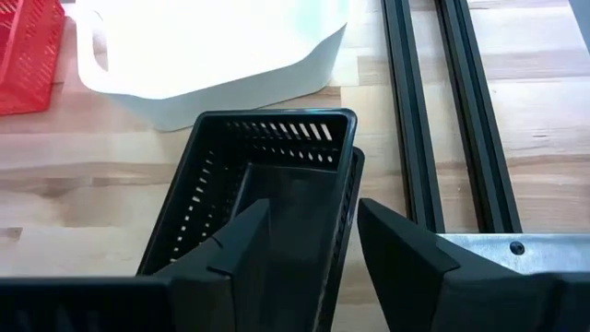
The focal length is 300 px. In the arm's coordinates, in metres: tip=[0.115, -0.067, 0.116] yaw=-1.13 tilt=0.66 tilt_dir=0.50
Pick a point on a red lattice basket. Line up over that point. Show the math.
Red lattice basket: at (31, 17)
Spot straight below the gripper: (314, 237)
Gap right in the picture ≈ -0.265 m
Gap up in the picture ≈ 0.200 m
Picture right, in the arm's axes = (cos(yaw), sin(yaw)) = (cos(-1.13), sin(-1.13)) = (0.427, -0.904)
Picture up, in the arm's axes = (-sin(yaw), cos(yaw)) = (0.904, 0.427)
Move = gap right × picture right + gap up × picture up = -0.265 × (0.427, -0.904) + 0.200 × (0.904, 0.427) = (0.068, 0.325) m
Target = tip + move = (0.115, -0.067) + (0.068, 0.325) = (0.183, 0.258) m
Length of the move = √(0.068² + 0.325²) = 0.332 m
Lined up before the move (within 0.02 m)? 0.332 ≥ 0.02, so no
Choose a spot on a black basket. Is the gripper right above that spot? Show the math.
Black basket: at (279, 156)
Spot straight below the gripper: (314, 237)
Gap right in the picture ≈ -0.026 m
Gap up in the picture ≈ 0.061 m
Picture right, in the arm's axes = (cos(yaw), sin(yaw)) = (cos(-1.13), sin(-1.13)) = (0.427, -0.904)
Picture up, in the arm's axes = (-sin(yaw), cos(yaw)) = (0.904, 0.427)
Move = gap right × picture right + gap up × picture up = -0.026 × (0.427, -0.904) + 0.061 × (0.904, 0.427) = (0.044, 0.050) m
Target = tip + move = (0.115, -0.067) + (0.044, 0.050) = (0.159, -0.017) m
Length of the move = √(0.044² + 0.050²) = 0.067 m
Lined up (within 0.02 m)? 0.067 ≥ 0.02, so no
